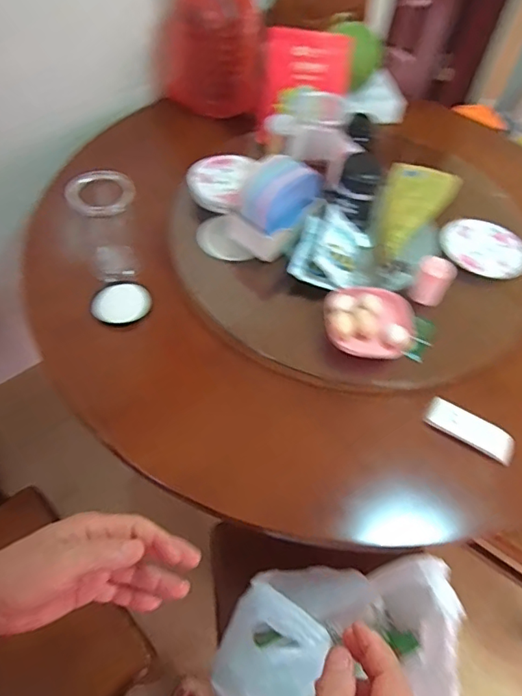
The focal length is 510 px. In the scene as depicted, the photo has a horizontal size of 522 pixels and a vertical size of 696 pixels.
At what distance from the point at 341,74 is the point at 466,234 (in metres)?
0.427

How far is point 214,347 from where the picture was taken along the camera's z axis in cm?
89.0

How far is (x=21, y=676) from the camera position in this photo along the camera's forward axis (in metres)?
0.872

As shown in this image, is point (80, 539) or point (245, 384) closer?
point (80, 539)

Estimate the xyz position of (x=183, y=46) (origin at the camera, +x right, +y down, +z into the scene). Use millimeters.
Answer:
(-178, -692, 1174)

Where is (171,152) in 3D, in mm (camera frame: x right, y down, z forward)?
(-231, -504, 1322)

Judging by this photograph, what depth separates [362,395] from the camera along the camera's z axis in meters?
0.884

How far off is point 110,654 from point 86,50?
1.274 meters

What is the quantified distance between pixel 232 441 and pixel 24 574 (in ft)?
1.924

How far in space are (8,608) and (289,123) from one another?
0.976m

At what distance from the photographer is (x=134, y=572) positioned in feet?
1.428

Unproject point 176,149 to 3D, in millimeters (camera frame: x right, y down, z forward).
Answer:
(-217, -513, 1323)

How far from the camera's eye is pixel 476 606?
142.3cm

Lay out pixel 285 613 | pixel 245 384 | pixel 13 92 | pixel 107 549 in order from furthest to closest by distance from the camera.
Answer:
1. pixel 13 92
2. pixel 245 384
3. pixel 285 613
4. pixel 107 549

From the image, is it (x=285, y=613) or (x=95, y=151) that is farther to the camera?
(x=95, y=151)

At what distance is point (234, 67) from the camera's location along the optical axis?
121.0 centimetres

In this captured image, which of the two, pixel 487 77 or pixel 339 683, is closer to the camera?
pixel 339 683

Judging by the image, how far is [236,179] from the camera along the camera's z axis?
3.517 ft

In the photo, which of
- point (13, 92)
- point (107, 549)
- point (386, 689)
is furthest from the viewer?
point (13, 92)

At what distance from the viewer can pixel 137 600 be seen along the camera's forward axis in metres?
0.437

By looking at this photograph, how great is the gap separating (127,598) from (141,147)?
1.143 metres

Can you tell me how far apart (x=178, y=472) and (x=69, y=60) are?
946 millimetres

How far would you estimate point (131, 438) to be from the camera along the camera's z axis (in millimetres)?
932
